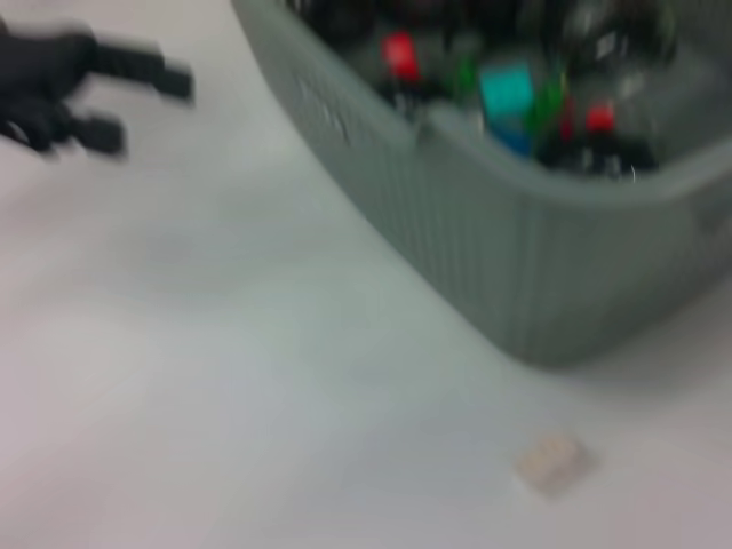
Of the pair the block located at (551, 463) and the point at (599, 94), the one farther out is the point at (599, 94).
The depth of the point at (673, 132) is 18.4 inches.
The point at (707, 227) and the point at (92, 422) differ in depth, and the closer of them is the point at (707, 227).
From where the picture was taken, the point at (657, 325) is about 15.9 inches away.
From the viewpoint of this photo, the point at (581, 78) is 19.8 inches away.
